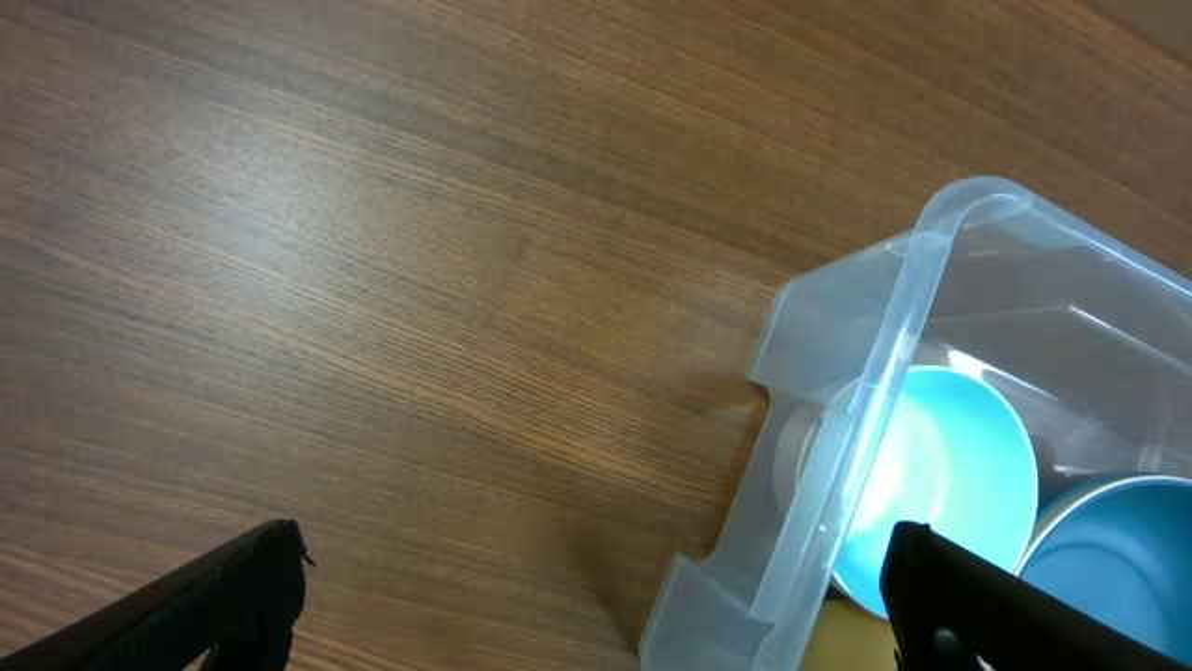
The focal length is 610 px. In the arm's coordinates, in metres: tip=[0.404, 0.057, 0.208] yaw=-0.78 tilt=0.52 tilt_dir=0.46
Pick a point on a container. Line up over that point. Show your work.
Container: at (1002, 295)
Going straight down, the gripper lands at: (516, 416)
Gap right in the picture: about 0.217 m
Gap up in the picture: about 0.061 m
Picture right, in the arm's axes = (cos(yaw), sin(yaw)) = (cos(-0.78), sin(-0.78)) = (0.711, -0.703)
Picture up, in the arm's axes = (-sin(yaw), cos(yaw)) = (0.703, 0.711)
Move = gap right * picture right + gap up * picture up = 0.217 * (0.711, -0.703) + 0.061 * (0.703, 0.711) = (0.197, -0.109) m
New position = tip + move = (0.404, 0.057) + (0.197, -0.109) = (0.601, -0.052) m
Distance to move = sqrt(0.197^2 + (-0.109)^2) = 0.225 m
Lined up before the move (within 0.02 m)? 0.225 >= 0.02, so no
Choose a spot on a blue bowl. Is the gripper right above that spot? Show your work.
Blue bowl: at (1107, 560)
Going straight down, the gripper lands at: (516, 416)
Gap right in the picture: about 0.338 m
Gap up in the picture: about -0.082 m
Picture right, in the arm's axes = (cos(yaw), sin(yaw)) = (cos(-0.78), sin(-0.78)) = (0.711, -0.703)
Picture up, in the arm's axes = (-sin(yaw), cos(yaw)) = (0.703, 0.711)
Move = gap right * picture right + gap up * picture up = 0.338 * (0.711, -0.703) + (-0.082) * (0.703, 0.711) = (0.183, -0.296) m
New position = tip + move = (0.404, 0.057) + (0.183, -0.296) = (0.587, -0.239) m
Distance to move = sqrt(0.183^2 + (-0.296)^2) = 0.348 m
Lined up (within 0.02 m)? 0.348 >= 0.02, so no
